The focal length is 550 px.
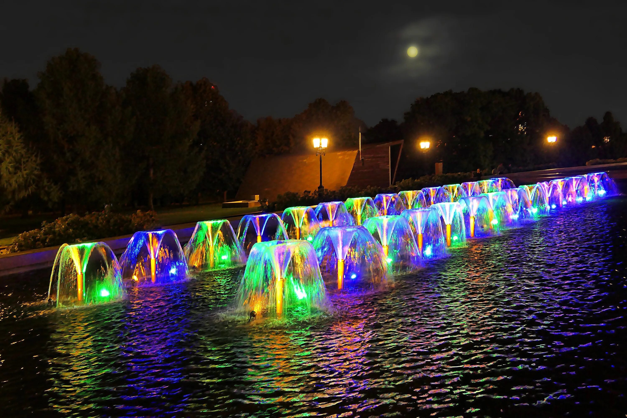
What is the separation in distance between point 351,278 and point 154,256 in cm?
509

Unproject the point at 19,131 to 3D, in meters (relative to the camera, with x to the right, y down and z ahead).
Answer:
(-18.52, -4.87, 34.97)

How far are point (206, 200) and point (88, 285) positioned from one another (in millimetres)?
55368

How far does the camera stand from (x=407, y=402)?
5.97m

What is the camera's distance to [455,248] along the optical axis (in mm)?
16156

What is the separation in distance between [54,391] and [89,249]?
6.16m

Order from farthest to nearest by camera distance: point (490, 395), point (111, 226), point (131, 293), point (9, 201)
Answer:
point (9, 201)
point (111, 226)
point (131, 293)
point (490, 395)

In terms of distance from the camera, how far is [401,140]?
42219 millimetres

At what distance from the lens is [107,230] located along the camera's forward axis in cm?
1967

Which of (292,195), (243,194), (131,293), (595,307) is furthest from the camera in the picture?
(243,194)

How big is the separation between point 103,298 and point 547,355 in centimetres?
853

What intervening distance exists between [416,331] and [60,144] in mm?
30431

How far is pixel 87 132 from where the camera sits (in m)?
33.3

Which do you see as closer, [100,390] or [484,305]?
[100,390]

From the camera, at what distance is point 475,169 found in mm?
66062

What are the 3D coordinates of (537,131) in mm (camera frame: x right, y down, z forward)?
(29882, -10351, 73938)

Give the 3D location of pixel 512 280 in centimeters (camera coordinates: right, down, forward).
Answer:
(412, 147, 1146)

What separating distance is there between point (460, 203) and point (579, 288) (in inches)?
331

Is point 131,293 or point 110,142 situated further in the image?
point 110,142

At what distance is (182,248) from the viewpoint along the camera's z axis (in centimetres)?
1756

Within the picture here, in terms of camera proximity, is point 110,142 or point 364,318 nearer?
point 364,318

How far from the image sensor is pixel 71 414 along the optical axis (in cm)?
603

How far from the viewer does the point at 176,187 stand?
45.6 meters
